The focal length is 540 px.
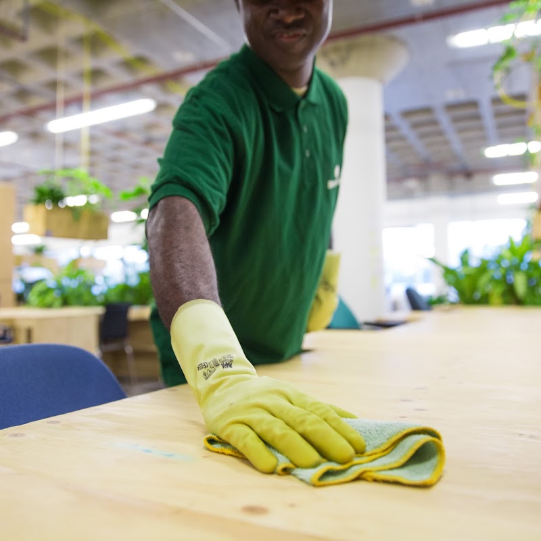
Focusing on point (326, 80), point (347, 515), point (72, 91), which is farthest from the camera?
point (72, 91)

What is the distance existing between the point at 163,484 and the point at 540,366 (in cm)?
88

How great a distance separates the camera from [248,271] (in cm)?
117

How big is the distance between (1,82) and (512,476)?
8.08m

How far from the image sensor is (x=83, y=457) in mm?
552

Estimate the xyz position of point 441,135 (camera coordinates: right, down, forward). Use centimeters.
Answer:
(327, -257, 1025)

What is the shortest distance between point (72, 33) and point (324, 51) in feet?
9.23

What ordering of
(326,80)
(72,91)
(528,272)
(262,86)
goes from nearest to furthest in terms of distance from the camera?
(262,86) → (326,80) → (528,272) → (72,91)

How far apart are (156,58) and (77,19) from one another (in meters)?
0.94

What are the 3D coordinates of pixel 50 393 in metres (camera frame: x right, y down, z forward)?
(-0.41, 0.23, 1.01)

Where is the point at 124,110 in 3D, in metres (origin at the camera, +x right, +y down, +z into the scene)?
(-1.84, -2.02, 6.79)

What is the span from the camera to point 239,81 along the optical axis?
3.79ft

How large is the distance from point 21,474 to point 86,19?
19.2ft

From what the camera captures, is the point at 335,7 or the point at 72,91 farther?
the point at 72,91

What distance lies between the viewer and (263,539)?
14.7 inches

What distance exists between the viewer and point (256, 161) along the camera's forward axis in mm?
1144

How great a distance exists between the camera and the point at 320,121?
1314mm

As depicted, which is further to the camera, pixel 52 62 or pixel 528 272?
pixel 52 62

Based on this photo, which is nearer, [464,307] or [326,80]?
[326,80]

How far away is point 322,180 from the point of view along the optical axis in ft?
4.25

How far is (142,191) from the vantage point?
4.60 meters

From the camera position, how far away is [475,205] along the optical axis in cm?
1399

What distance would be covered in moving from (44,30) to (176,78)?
5.40 feet
